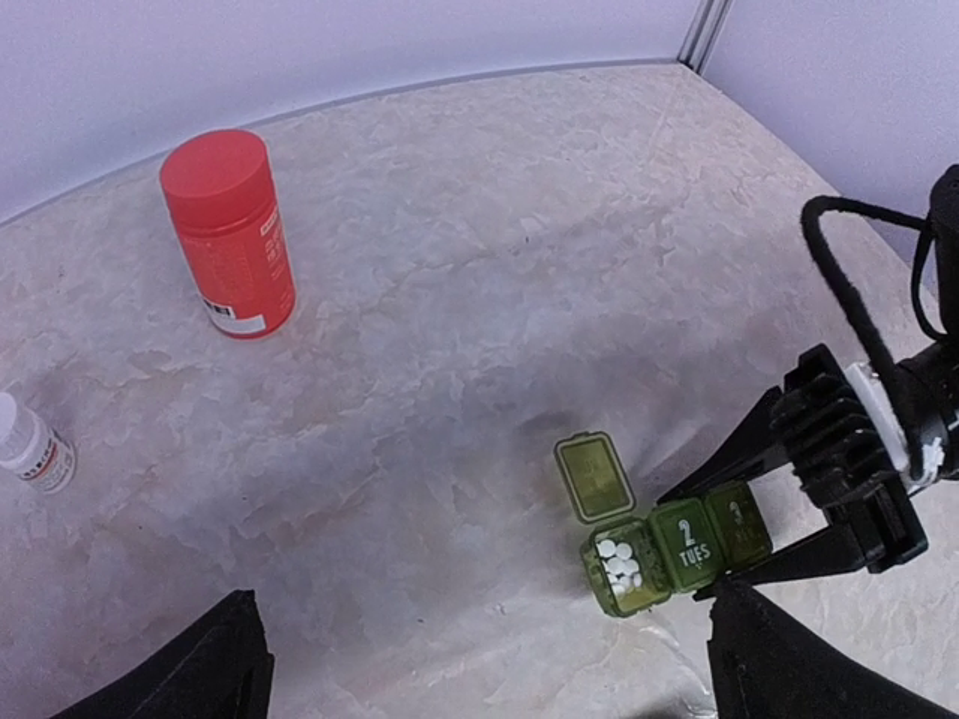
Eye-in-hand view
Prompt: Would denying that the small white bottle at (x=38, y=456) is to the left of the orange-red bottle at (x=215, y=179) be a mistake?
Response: yes

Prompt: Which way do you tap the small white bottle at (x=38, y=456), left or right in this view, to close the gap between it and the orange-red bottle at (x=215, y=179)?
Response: right

